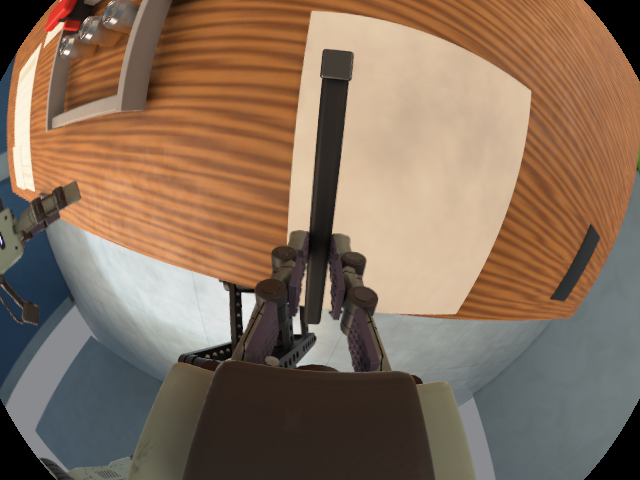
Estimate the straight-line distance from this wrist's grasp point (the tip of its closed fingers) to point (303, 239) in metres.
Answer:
0.02

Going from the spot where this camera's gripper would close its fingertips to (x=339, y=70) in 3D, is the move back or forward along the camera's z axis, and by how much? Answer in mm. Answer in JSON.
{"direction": "back", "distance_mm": 46}

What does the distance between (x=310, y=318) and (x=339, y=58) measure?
198mm

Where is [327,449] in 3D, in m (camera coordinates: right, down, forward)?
(0.001, 0.025, 0.017)

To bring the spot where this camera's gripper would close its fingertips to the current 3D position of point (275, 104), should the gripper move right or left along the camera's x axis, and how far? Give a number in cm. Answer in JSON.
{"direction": "left", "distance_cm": 5.3}

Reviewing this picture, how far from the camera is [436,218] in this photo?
277mm

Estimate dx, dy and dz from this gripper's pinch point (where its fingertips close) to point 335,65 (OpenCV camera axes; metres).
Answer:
(0.010, -0.110, -0.048)

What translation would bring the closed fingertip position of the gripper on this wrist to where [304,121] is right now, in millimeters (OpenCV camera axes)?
(-17, -154, 90)

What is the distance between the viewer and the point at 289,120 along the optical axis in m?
0.23

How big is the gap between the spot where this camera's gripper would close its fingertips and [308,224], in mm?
158

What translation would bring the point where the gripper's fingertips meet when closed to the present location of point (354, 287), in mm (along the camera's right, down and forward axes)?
(17, 10, -41)

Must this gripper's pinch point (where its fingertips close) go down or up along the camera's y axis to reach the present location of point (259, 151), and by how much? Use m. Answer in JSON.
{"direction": "up", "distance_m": 0.125}

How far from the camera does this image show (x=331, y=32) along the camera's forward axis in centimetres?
17.1

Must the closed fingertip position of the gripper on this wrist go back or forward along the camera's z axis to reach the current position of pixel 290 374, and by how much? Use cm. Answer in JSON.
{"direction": "back", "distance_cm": 11.3}

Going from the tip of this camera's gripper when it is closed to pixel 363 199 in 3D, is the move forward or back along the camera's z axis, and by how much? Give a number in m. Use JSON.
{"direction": "forward", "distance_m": 0.133}

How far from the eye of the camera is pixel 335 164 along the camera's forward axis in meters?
0.12

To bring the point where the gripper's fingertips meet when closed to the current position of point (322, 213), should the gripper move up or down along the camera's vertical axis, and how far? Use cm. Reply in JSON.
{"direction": "up", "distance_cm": 3.0}

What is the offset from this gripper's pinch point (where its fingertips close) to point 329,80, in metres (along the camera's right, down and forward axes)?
(0.006, -0.104, -0.040)
